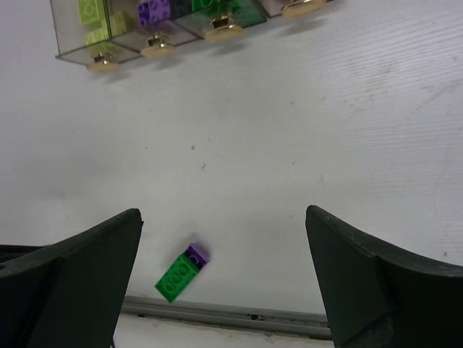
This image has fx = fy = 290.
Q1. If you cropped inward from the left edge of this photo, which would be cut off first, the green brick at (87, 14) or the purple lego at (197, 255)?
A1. the green brick

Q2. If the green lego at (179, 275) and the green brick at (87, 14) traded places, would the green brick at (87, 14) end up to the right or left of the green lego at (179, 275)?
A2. right

